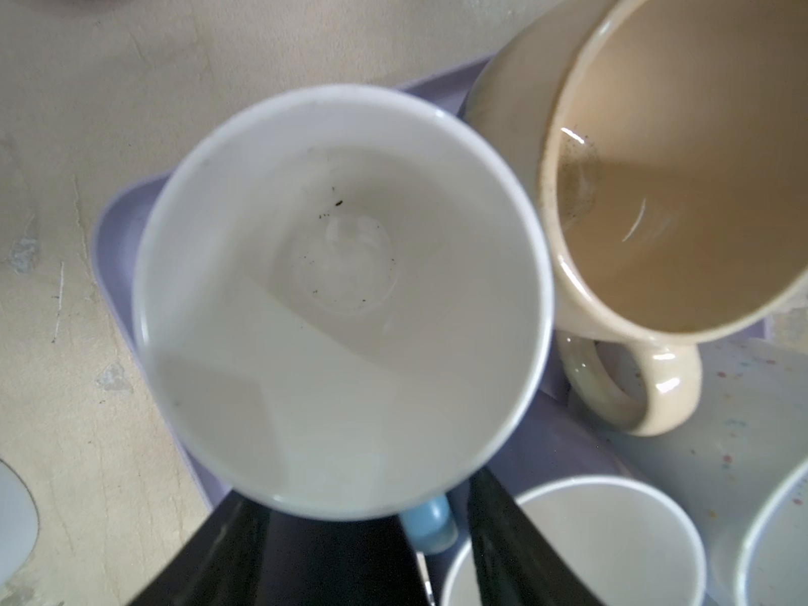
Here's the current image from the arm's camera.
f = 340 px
<question>Determine the lateral and vertical displacement of the end effector required to align it with the beige mug at 675,120 in the tool frame.</question>
<answer>10.0 cm right; 8.5 cm up</answer>
<question>Q: in the gripper frame, how should the end effector translate to align with the speckled white cup at 763,465?</question>
<answer>11.1 cm right; 0.4 cm up</answer>
<question>If we only count the gripper's forward direction, how far is the beige mug at 675,120 from the fingertips?</question>
<answer>6.1 cm</answer>
<question>Depth reading at the speckled white cup at 763,465?</question>
<answer>9.6 cm</answer>
